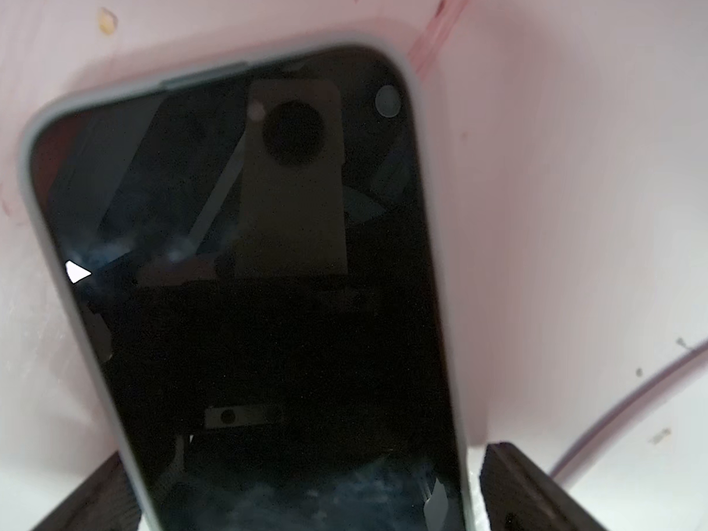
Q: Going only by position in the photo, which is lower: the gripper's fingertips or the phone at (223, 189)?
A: the gripper's fingertips
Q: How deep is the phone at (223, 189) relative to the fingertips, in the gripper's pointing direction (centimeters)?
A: approx. 1.6 cm
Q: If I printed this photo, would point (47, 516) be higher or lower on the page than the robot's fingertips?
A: lower
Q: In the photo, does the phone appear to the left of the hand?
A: yes
